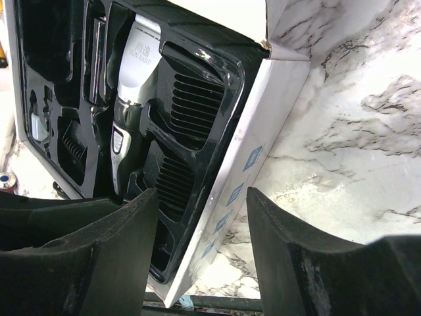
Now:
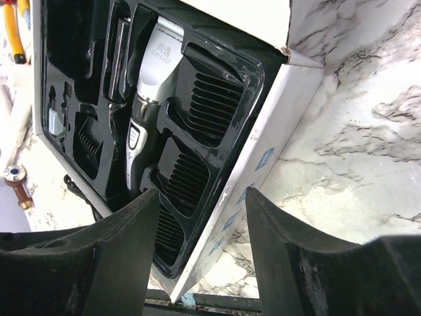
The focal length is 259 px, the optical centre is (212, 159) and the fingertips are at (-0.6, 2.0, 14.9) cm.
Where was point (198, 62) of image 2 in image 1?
[177, 62]
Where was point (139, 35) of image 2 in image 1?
[117, 35]
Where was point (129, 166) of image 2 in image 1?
[115, 171]
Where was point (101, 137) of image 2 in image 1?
[85, 141]
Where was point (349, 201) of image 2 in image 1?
[342, 198]
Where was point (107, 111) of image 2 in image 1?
[89, 115]
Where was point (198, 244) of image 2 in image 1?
[189, 249]
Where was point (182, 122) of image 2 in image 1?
[164, 124]
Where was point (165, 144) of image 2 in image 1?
[149, 148]
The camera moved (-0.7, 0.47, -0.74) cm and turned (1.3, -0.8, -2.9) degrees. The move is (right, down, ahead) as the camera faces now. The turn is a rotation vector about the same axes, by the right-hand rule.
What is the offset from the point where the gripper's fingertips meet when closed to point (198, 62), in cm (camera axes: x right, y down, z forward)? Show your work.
In image 1: (177, 62)
Lens distortion: small, but the parallax is too slight for a reliable depth
Depth by eye ≈ 15.5 cm
Right of the camera = (x - centre x) · depth / focal length = (198 - 212) · 15.5 / 259 = -0.8 cm
Down from the camera = (y - centre y) · depth / focal length = (62 - 159) · 15.5 / 259 = -5.8 cm
From the fingertips = (right, down, depth) - fingertips = (-0.8, -5.8, 15.5) - (-0.6, 2.0, 14.9) = (-0.2, -7.8, 0.6) cm
Between the fingers? no
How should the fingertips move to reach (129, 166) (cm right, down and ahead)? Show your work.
In image 1: (115, 171)
Lens distortion: small
Without the rotation = (115, 171) rotated by (-1.3, 0.8, 2.9) degrees = (118, 172)
Parallax in x = 118 - 129 = -11 px
Pixels from centre = 118 - 212 = -94 px
Depth = (focal length · move right - pixels from centre · move ahead) / parallax = (259 · (-0.7) - (-94) · (-0.74)) / (-11) = (-181.3 - 69.56) / (-11) = -250.86 / (-11) = 22.8 cm
Right of the camera = (x - centre x) · depth / focal length = (129 - 212) · 22.8 / 259 = -7.3 cm
Down from the camera = (y - centre y) · depth / focal length = (166 - 159) · 22.8 / 259 = 0.6 cm
From the fingertips = (right, down, depth) - fingertips = (-7.3, 0.6, 22.8) - (-0.6, 2.0, 14.9) = (-6.7, -1.4, 7.9) cm
Between the fingers? no
